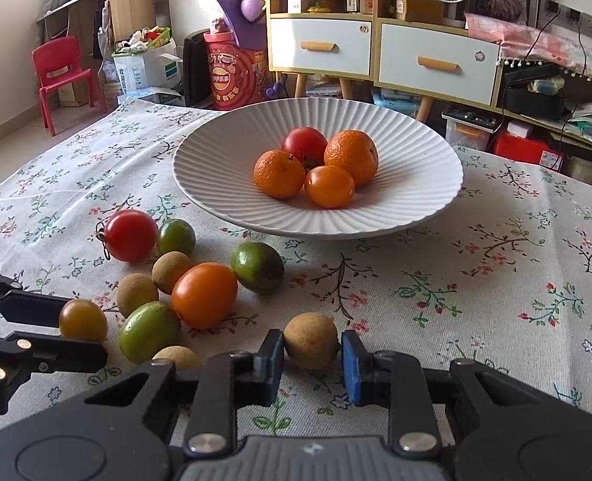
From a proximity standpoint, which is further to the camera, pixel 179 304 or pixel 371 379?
pixel 179 304

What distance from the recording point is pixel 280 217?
218 millimetres

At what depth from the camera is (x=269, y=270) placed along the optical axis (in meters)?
0.19

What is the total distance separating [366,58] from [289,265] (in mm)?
1016

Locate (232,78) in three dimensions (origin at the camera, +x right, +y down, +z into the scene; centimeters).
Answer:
(-25.8, -65.0, 131.3)

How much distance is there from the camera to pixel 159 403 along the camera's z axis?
7.1 centimetres

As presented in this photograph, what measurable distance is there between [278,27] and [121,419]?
1.27 m

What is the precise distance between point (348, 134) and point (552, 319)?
186 mm

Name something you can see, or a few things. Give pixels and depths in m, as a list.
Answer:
- white ribbed bowl (411, 213): 0.202 m
- brown longan (312, 340): 0.132 m

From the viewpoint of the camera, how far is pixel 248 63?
4.217ft

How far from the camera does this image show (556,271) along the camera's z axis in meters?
0.19

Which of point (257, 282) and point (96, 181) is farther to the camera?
point (96, 181)

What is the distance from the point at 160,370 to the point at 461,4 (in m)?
1.28

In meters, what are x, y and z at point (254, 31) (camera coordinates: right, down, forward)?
(-0.161, -0.785, 1.178)

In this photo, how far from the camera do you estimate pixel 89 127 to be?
0.46m

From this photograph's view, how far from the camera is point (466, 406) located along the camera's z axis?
6.6 centimetres

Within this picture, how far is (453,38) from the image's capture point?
0.83 m

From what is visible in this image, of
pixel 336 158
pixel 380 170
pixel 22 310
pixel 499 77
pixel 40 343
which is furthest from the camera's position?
pixel 499 77
